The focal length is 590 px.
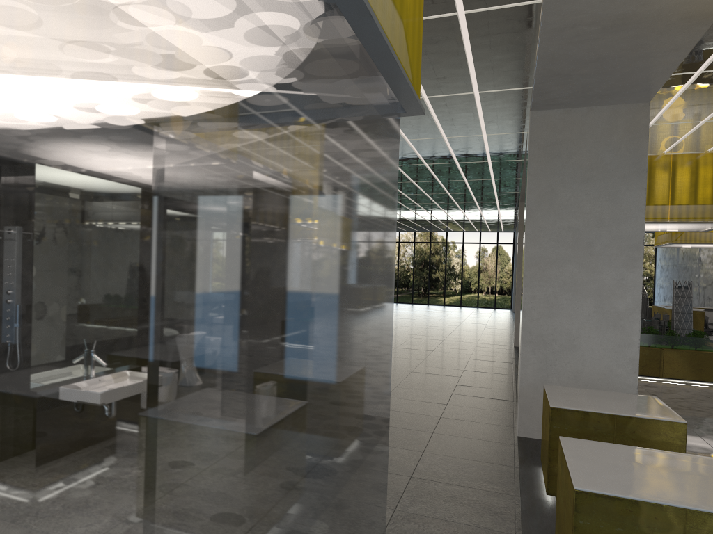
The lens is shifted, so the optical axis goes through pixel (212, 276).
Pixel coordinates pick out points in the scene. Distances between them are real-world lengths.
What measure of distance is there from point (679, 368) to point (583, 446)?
13463 millimetres

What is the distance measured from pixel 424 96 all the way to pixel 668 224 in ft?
32.1

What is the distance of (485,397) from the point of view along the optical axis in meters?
12.8

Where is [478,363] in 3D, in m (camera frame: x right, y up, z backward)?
(7.89, -2.60, -17.66)

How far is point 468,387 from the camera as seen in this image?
45.5 ft

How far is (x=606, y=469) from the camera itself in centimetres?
470

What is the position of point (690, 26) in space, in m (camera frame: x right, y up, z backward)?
(5.06, 2.64, -6.27)

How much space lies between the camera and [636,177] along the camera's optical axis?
910 cm

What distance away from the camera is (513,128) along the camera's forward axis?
13147mm

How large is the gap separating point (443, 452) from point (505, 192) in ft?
58.5

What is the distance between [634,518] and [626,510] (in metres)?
0.07

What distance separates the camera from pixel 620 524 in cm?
416

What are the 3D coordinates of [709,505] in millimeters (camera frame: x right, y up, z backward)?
(3369, -1555, -4029)

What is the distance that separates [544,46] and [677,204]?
11.5 metres

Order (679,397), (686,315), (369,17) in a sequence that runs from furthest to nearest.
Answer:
(686,315) > (679,397) > (369,17)

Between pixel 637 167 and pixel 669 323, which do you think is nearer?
pixel 637 167

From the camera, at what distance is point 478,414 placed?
37.0 feet

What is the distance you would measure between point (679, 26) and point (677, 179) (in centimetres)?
1130

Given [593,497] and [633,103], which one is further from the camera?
[633,103]

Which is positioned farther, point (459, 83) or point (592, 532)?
point (459, 83)

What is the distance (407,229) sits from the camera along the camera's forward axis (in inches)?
1795

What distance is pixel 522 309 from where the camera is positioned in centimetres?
980

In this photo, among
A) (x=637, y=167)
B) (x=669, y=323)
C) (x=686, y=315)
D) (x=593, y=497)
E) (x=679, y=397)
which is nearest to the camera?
(x=593, y=497)
